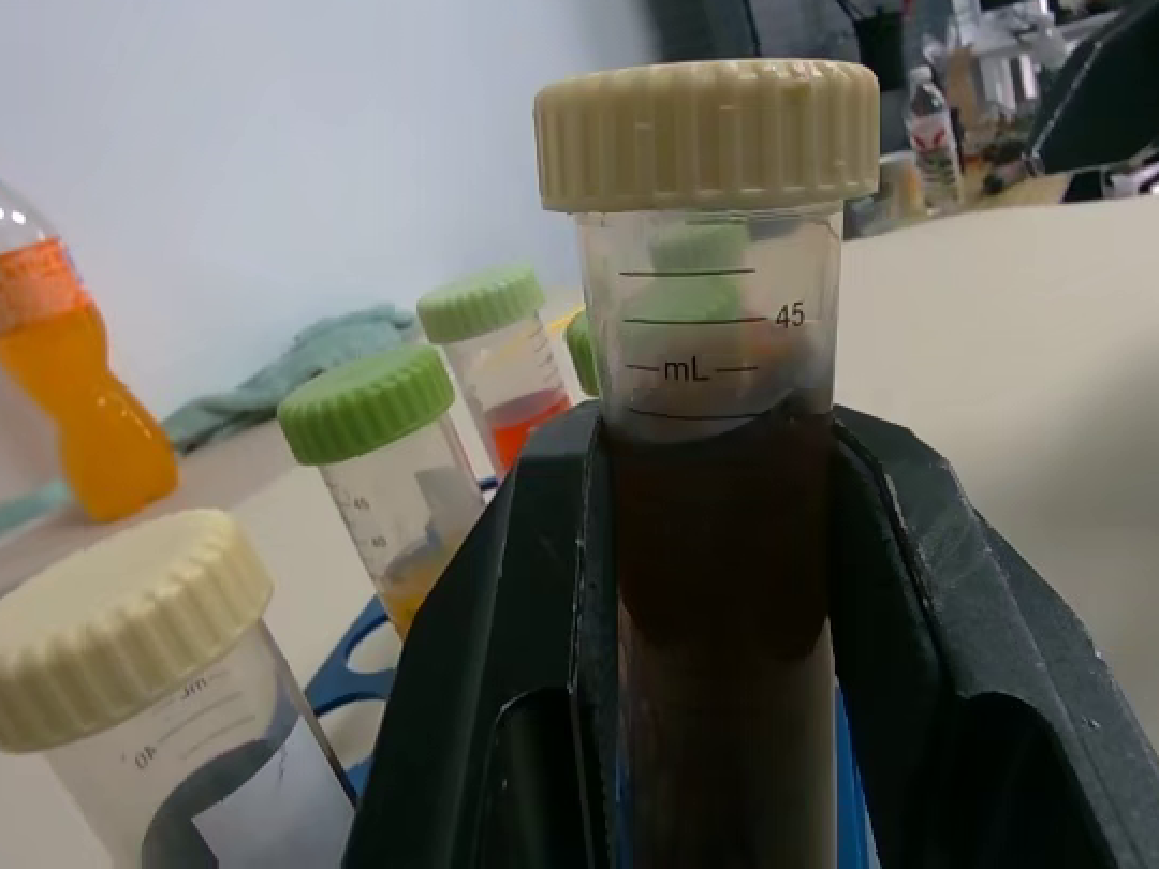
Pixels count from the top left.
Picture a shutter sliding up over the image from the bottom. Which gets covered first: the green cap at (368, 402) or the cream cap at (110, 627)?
The cream cap
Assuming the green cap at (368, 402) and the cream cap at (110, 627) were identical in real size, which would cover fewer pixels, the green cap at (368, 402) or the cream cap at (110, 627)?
The green cap
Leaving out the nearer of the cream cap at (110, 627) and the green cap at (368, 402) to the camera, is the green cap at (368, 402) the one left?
Yes
